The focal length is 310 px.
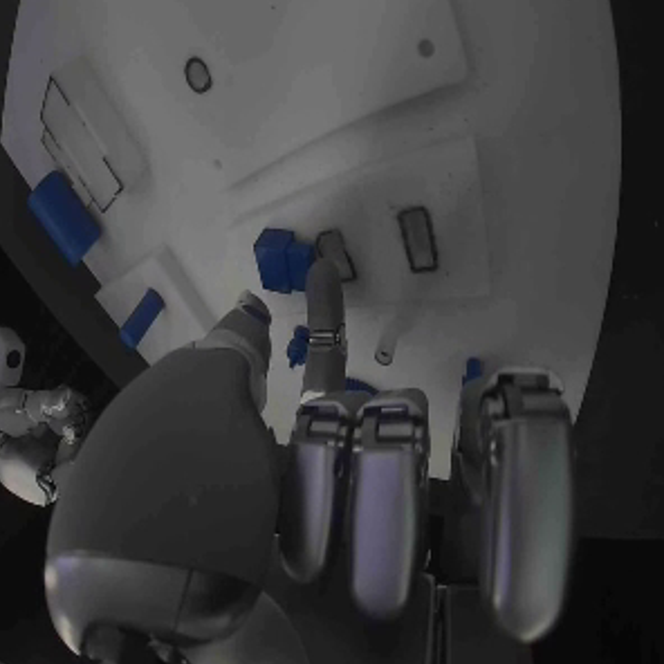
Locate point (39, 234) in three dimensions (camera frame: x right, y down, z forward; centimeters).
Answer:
(-34.4, -10.7, 24.7)

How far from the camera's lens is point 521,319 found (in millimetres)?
127

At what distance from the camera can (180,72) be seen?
3.85 inches

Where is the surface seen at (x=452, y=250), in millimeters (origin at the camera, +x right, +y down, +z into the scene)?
(47, -25, 113)

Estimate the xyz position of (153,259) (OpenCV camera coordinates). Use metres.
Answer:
(-0.116, -0.041, 0.176)

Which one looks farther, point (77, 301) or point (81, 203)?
point (77, 301)

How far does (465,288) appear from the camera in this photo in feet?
0.395

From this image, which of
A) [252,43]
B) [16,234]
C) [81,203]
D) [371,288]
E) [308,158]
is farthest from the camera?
[16,234]

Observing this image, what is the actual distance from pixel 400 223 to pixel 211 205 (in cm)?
9.9

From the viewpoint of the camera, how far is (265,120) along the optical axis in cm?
10.4

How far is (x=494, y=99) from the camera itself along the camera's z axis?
0.083 metres

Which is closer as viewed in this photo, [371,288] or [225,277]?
[371,288]

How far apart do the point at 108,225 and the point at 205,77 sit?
0.507 feet

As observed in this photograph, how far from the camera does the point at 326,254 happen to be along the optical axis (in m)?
0.136

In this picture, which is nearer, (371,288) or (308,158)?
(308,158)

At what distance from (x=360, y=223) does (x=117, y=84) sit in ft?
0.448

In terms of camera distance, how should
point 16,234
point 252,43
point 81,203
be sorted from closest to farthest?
point 252,43, point 81,203, point 16,234

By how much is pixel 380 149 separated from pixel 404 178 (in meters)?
0.014

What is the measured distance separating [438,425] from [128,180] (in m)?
0.223

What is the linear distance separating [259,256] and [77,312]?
1.319ft

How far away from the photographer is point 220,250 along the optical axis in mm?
168

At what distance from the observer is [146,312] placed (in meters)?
0.188

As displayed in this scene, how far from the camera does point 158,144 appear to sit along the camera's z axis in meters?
0.132
